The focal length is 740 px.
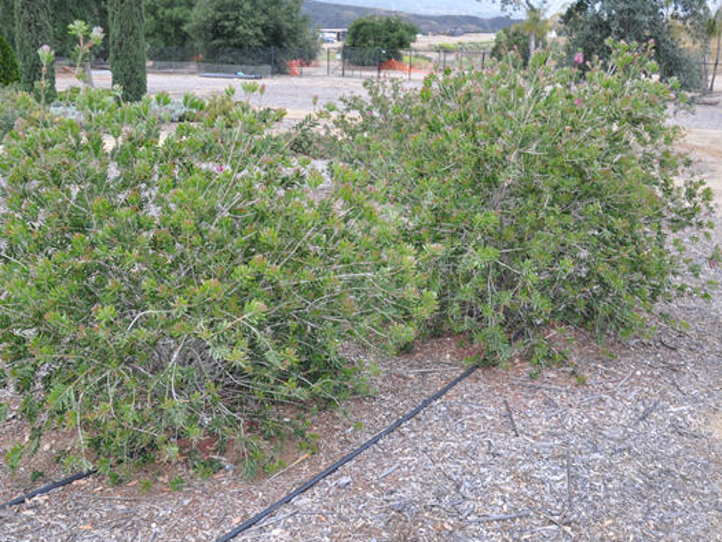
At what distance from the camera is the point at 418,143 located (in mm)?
4269

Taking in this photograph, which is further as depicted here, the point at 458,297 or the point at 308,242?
the point at 458,297

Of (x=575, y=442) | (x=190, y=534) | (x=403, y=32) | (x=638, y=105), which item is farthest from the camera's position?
(x=403, y=32)

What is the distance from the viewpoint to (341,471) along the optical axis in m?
3.10

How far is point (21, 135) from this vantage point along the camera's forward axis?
9.51 ft

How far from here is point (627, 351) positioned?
4.50 m

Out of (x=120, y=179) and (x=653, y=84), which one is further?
(x=653, y=84)

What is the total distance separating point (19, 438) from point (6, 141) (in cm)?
141

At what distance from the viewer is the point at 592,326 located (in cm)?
459

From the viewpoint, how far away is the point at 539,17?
23486 millimetres

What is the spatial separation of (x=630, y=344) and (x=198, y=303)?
305cm

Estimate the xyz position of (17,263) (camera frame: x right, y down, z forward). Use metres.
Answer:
(-1.31, -0.03, 2.79)

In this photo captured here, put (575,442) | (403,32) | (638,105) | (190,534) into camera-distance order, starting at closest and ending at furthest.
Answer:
(190,534) < (575,442) < (638,105) < (403,32)

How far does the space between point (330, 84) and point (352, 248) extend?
26666 millimetres

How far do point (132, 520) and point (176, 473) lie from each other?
36cm

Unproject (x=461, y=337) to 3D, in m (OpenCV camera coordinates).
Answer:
(0.60, 0.40, 4.44)

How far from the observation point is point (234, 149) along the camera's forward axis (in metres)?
3.19

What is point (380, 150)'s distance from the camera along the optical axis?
472 centimetres

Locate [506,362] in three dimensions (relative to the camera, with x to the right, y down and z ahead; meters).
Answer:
(0.77, 0.48, 3.92)

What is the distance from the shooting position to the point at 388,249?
2915 millimetres

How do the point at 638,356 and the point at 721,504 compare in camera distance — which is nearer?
the point at 721,504

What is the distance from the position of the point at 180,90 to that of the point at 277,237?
22.4 m

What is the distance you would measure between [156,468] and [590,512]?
5.89ft
